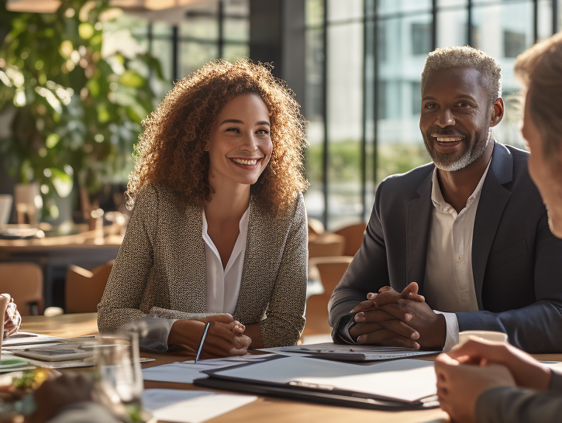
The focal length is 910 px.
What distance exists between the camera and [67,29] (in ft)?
25.9

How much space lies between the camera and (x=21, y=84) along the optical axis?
26.8 ft

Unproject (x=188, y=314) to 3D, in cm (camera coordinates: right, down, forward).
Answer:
(-23, 26, 229)

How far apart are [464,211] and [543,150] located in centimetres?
115

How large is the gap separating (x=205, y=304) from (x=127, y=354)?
4.41 ft

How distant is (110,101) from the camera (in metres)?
8.11

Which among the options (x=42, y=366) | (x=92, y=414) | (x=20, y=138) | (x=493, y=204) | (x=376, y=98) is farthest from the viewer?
(x=376, y=98)

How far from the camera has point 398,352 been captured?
2023mm

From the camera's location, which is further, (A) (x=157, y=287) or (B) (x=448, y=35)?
(B) (x=448, y=35)

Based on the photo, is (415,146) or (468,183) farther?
(415,146)

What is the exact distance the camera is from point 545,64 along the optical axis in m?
1.43

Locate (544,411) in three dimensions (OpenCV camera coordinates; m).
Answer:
(0.36, 0.27, 1.25)

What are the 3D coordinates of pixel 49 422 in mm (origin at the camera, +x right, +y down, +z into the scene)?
(-264, 241, 1046)

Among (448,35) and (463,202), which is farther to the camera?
(448,35)

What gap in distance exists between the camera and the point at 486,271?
243 centimetres

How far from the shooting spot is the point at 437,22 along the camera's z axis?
958 centimetres

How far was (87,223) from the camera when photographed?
6509 millimetres

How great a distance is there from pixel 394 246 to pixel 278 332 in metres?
0.42

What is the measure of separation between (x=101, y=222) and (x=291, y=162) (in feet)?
12.0

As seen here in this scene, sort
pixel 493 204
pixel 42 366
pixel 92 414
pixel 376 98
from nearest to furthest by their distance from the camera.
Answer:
pixel 92 414 → pixel 42 366 → pixel 493 204 → pixel 376 98

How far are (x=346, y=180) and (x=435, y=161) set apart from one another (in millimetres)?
8081

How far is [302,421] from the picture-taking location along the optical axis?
1.42 metres

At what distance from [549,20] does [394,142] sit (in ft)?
8.44
